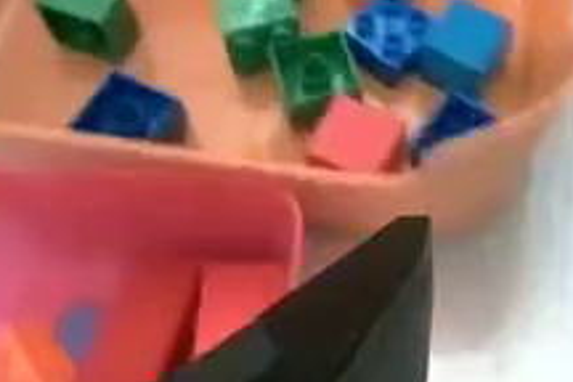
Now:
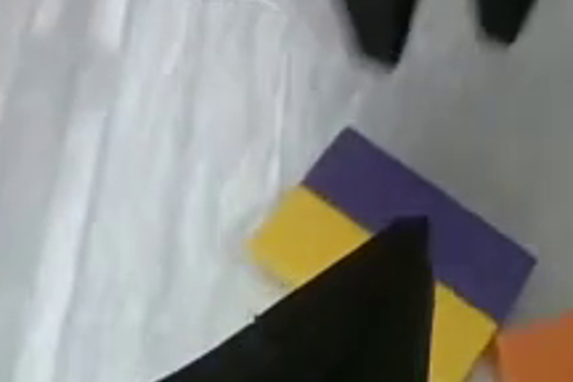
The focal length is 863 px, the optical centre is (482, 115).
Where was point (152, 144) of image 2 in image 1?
out of view
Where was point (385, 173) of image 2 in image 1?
out of view
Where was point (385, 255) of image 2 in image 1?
on the gripper
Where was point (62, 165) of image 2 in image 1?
out of view
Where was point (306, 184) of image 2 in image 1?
out of view
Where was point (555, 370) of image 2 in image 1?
out of view
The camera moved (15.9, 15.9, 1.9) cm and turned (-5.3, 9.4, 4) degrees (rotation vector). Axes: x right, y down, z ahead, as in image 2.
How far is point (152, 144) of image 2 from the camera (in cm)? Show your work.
In image 1: out of view, so can't triangulate
Estimated depth ≈ 27.9 cm
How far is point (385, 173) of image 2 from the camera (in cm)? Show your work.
In image 1: out of view, so can't triangulate
Estimated depth ≈ 27.5 cm
